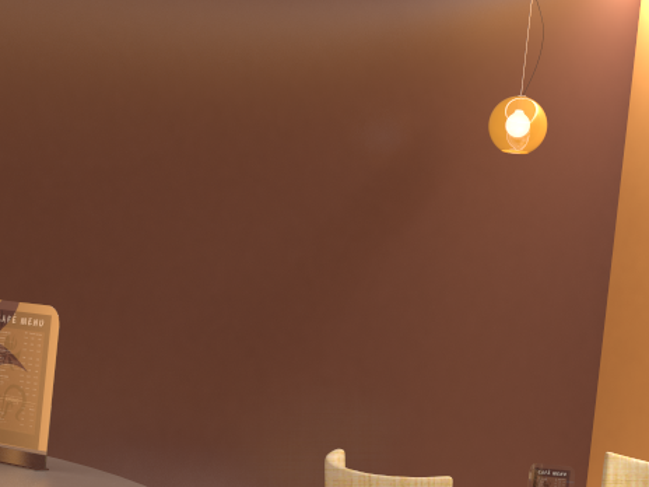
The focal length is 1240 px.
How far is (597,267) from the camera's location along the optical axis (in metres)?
7.49

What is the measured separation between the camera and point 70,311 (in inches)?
213

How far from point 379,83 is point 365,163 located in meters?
0.43

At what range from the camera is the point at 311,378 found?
637cm

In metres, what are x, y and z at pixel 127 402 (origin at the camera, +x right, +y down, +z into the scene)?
(-0.90, 0.73, 5.66)

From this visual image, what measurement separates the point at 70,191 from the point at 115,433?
1.12 meters

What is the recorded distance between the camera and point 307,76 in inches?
249

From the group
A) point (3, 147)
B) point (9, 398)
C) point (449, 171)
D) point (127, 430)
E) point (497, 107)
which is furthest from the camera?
point (449, 171)

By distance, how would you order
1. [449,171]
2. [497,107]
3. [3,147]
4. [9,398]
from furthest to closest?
[449,171]
[497,107]
[3,147]
[9,398]

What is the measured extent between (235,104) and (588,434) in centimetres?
308

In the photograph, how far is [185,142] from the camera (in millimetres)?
5844

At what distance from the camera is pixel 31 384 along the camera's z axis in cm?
314

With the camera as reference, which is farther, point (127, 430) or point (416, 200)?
point (416, 200)

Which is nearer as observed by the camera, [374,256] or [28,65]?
[28,65]

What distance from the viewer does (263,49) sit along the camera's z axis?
6141mm

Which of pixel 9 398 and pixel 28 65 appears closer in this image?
pixel 9 398

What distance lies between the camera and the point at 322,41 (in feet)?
20.9

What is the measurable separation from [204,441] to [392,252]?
4.89ft

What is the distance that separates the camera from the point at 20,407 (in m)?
3.15

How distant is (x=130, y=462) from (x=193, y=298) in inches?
32.5

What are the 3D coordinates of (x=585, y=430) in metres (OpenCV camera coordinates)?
(1.58, 1.13, 7.46)

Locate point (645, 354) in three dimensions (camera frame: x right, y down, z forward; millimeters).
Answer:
(1875, 650, 7205)

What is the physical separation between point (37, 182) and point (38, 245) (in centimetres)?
26
